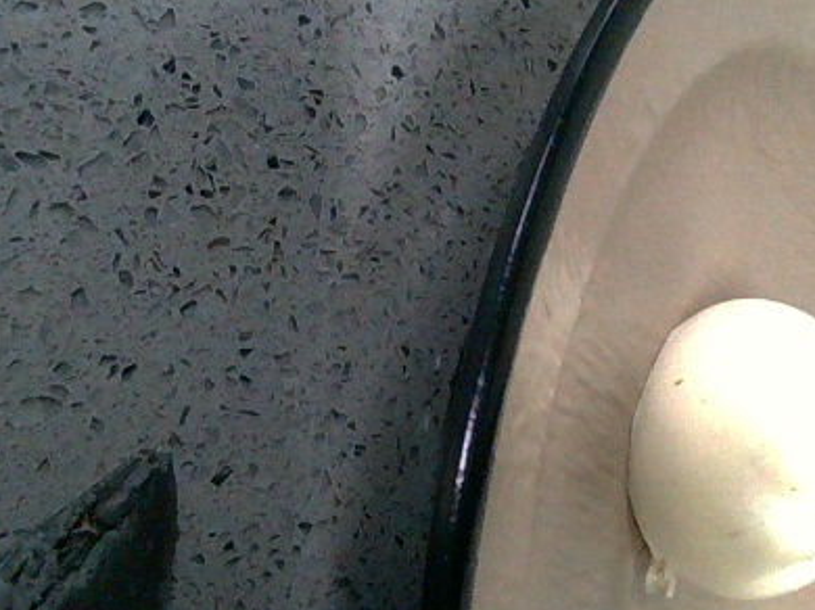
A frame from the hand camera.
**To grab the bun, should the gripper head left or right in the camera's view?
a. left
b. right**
b

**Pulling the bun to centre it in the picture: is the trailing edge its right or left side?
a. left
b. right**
b

